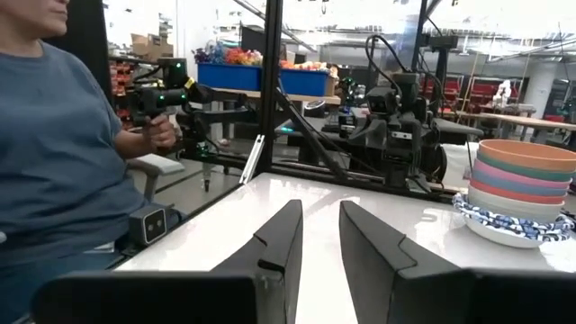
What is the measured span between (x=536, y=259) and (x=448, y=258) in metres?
0.155

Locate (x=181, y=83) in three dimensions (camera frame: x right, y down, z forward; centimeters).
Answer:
(-32.6, -23.4, 85.3)

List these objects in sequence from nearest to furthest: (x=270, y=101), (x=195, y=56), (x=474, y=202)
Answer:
1. (x=474, y=202)
2. (x=270, y=101)
3. (x=195, y=56)

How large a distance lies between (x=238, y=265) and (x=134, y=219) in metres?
0.426

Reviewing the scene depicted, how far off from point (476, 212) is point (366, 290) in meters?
0.564

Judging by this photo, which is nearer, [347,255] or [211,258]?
[347,255]

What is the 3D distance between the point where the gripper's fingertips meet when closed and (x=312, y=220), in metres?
0.445

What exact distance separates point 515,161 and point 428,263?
573 mm

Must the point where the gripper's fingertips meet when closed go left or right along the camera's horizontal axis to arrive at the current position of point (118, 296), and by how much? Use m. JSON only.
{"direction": "left", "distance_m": 0.031}

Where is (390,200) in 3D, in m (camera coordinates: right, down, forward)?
(0.228, 0.087, 0.667)

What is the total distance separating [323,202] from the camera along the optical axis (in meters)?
0.628

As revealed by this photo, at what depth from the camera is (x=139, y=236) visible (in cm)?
42.1

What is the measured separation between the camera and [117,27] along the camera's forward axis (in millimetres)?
3280

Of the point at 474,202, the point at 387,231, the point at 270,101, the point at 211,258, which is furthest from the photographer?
the point at 270,101

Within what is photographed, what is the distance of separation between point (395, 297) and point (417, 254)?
1.1 cm

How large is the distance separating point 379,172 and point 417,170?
0.300 feet

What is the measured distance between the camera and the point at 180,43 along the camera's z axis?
10.821 feet

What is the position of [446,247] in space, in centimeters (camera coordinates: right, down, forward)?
(26.4, 14.4, 48.9)

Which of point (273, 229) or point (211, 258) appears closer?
point (273, 229)

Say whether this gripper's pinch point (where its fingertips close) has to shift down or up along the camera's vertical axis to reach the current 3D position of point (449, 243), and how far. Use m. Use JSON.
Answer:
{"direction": "down", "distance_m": 0.122}

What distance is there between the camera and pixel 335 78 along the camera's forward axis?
2253mm

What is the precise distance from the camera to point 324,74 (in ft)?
6.720

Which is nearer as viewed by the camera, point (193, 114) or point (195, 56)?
point (193, 114)

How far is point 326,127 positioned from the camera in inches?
44.60

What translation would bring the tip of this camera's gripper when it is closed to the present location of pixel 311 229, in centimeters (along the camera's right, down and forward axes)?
(2.6, 10.0, 40.5)

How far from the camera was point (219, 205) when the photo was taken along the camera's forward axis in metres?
0.569

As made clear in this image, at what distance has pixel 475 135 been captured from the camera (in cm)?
103.3
